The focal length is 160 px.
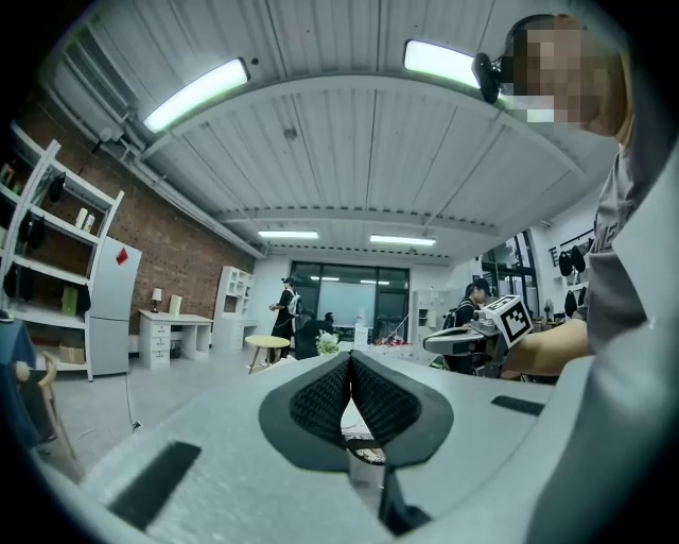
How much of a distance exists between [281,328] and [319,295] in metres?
1.854

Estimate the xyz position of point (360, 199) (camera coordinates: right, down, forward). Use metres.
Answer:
(0.235, -1.171, 2.418)

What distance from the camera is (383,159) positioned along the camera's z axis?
1.645m

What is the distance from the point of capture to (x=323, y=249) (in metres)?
4.638

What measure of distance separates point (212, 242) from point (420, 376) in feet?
13.612

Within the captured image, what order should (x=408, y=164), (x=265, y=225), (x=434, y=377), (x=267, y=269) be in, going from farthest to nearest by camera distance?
(x=267, y=269), (x=265, y=225), (x=408, y=164), (x=434, y=377)

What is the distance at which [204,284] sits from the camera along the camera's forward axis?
2.757 metres

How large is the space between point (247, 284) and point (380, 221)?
11.937ft

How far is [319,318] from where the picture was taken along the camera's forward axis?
14.506 feet

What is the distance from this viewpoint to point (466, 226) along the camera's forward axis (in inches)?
98.90

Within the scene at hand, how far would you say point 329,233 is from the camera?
11.972 ft

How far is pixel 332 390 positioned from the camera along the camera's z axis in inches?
3.12

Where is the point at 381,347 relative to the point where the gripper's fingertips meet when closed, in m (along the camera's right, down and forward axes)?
(0.873, 1.785, 3.573)

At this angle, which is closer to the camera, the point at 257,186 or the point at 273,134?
the point at 273,134

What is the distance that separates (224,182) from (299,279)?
3246 millimetres

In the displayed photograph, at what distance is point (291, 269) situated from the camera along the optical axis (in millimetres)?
4766

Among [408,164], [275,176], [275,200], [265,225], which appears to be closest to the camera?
[408,164]

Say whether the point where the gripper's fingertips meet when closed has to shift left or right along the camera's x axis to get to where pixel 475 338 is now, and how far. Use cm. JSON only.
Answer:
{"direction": "right", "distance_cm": 21.1}

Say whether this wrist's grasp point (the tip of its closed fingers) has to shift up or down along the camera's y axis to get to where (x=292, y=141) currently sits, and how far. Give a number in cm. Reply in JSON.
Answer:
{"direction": "up", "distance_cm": 152.1}

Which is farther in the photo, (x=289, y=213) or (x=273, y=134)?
(x=289, y=213)

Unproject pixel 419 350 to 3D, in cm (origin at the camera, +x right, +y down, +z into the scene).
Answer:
(178.1, 185.6, 345.7)

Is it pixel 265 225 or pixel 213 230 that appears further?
pixel 265 225

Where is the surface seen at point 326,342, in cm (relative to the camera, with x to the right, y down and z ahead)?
(-11.8, 43.1, 94.3)

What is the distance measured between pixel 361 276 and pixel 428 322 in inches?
86.44

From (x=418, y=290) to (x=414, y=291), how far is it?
0.747ft

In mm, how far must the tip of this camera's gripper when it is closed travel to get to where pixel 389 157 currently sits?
2100

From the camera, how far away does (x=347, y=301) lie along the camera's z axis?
4.525 m
